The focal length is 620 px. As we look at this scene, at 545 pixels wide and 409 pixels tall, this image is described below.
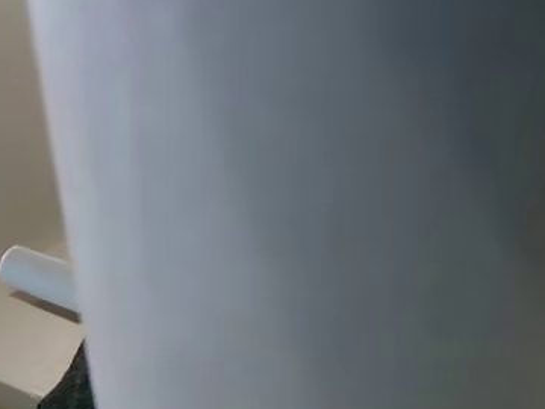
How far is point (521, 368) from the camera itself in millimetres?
57

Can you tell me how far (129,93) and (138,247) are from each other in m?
0.01

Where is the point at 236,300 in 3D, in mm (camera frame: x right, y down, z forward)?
(-3, 9, 55)

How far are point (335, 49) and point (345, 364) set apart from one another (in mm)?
27

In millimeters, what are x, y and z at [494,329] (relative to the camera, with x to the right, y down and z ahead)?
(19, 11, 55)

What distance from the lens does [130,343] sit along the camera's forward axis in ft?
0.20

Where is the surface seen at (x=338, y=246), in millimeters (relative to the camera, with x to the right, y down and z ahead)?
(6, 4, 53)

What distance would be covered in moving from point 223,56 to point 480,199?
0.02m

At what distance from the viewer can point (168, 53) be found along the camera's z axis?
0.166 feet

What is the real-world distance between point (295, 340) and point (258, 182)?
0.048 ft

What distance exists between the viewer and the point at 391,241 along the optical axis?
5.3 cm

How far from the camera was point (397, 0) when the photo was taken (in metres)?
0.05

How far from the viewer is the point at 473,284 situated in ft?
0.18

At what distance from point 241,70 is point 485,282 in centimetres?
2.7

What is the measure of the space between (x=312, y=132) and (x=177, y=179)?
0.040 feet

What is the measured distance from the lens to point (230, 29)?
49 millimetres

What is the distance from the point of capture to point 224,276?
0.05 m

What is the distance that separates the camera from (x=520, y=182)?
52mm
